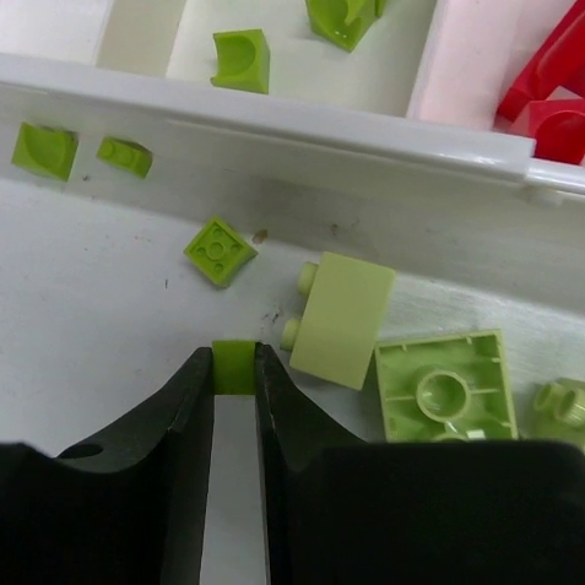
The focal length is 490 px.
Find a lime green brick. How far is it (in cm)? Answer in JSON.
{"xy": [218, 250], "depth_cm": 15.2}
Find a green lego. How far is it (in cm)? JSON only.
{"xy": [442, 385], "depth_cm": 12.4}
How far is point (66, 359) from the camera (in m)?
0.174
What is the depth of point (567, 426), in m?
0.113
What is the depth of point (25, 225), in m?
0.183
